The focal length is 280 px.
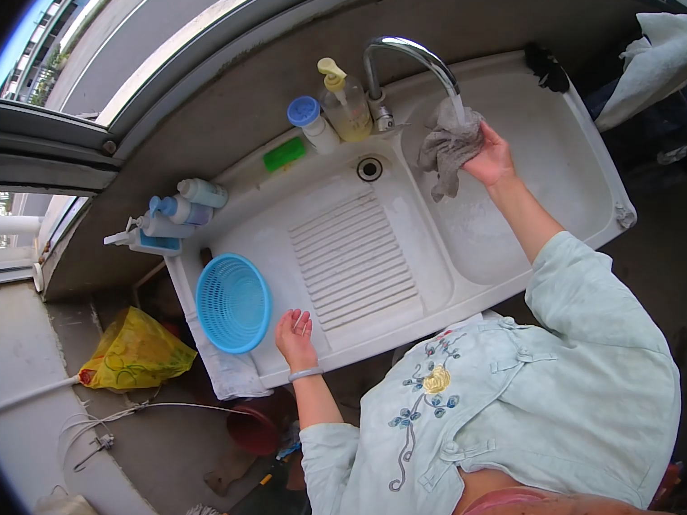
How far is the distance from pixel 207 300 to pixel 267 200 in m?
0.331

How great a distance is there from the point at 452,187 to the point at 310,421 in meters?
0.518

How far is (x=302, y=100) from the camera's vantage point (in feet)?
1.520

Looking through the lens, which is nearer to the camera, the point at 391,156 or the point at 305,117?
the point at 305,117

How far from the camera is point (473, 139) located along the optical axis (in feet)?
1.369

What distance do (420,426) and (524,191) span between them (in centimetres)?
37.3

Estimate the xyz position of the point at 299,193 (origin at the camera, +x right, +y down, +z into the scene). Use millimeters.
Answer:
(-118, -168, 715)

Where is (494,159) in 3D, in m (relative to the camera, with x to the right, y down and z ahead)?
(0.257, -0.173, 0.411)

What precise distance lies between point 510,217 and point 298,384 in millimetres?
458

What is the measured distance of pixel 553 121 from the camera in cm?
58.2

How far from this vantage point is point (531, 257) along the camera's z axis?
0.357 metres

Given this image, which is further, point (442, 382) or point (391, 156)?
point (391, 156)

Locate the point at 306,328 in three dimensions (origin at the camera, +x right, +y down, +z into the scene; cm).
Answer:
(-8.2, 15.4, 59.3)

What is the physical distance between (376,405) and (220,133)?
57.2cm

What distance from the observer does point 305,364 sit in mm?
483

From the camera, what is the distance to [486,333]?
0.298 m

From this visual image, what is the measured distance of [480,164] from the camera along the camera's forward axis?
16.85 inches

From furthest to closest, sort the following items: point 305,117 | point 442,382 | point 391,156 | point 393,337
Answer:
point 391,156 > point 393,337 > point 305,117 > point 442,382

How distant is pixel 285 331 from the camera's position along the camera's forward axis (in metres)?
0.517

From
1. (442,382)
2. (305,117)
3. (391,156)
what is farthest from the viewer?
(391,156)

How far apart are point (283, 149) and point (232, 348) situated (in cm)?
53.1

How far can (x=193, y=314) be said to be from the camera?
2.351 feet
